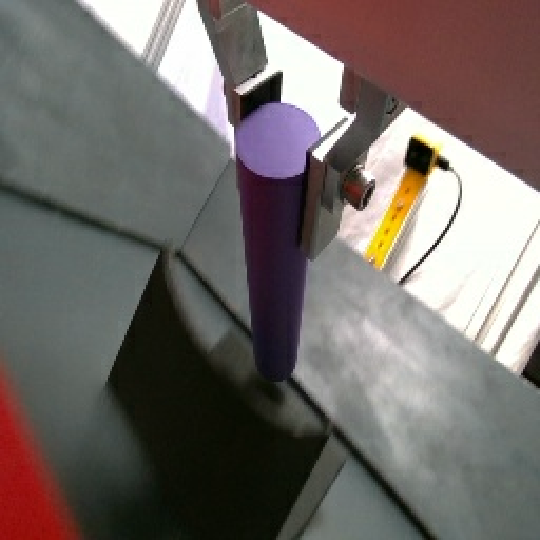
What depth does the camera see the surface at (336,452) at? Reply in plain English. Answer: 0.225 m or so.
The surface at (439,397) further away than the surface at (296,51)? Write 1 for yes and 0 for no. Answer: 0
the surface at (112,372) or the surface at (507,365) nearer to camera
Reply in plain English. Answer: I'd say the surface at (112,372).
camera to the surface at (446,256) distance pls
Reply in plain English. Answer: I'd estimate 0.536 m.
What distance separates the surface at (184,199) from the camera? Reply in plain English. Answer: I'd say 0.515 m.
